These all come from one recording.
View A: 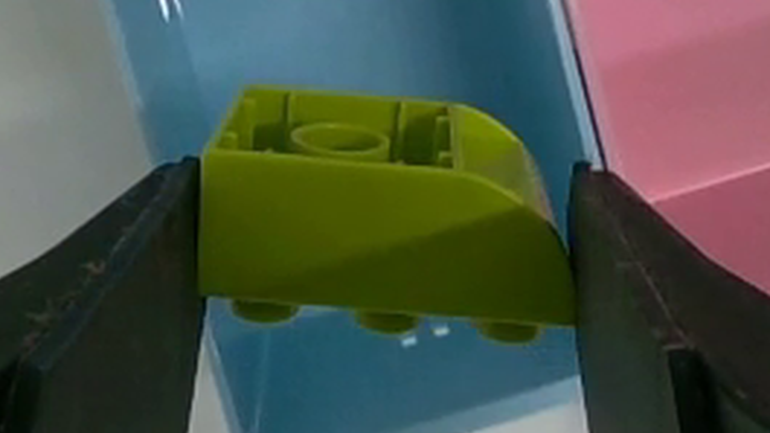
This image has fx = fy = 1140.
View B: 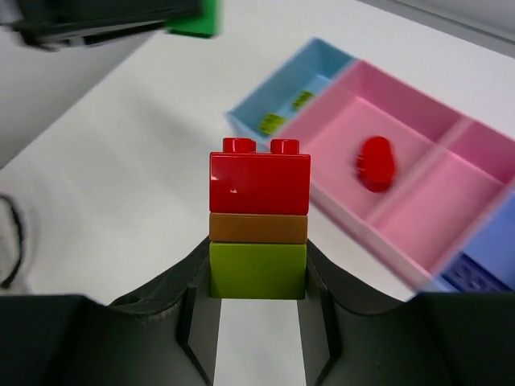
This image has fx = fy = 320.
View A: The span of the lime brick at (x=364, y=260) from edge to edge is 4.2 cm.
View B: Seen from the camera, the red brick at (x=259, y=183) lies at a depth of 10.3 cm.
